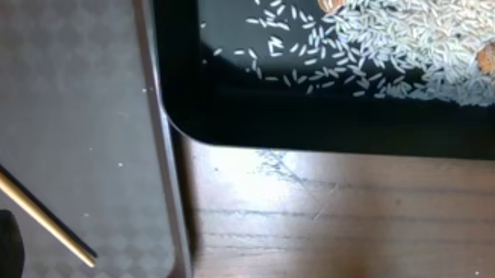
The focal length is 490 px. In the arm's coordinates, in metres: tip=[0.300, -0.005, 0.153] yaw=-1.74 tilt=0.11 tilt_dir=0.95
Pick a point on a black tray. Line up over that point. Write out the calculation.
Black tray: at (233, 109)
Going straight down, the gripper lands at: (290, 25)
Gap right in the picture: about -0.028 m
Gap up in the picture: about -0.043 m
Picture right, in the arm's axes = (cos(yaw), sin(yaw)) = (cos(-1.74), sin(-1.74)) = (-0.168, -0.986)
Picture up, in the arm's axes = (-sin(yaw), cos(yaw)) = (0.986, -0.168)
Move = gap right * picture right + gap up * picture up = -0.028 * (-0.168, -0.986) + (-0.043) * (0.986, -0.168) = (-0.038, 0.035) m
Target = tip + move = (0.300, -0.005) + (-0.038, 0.035) = (0.262, 0.030) m
Length of the move = sqrt((-0.038)^2 + 0.035^2) = 0.052 m
Lined up to begin with (within 0.02 m)? 0.052 >= 0.02, so no
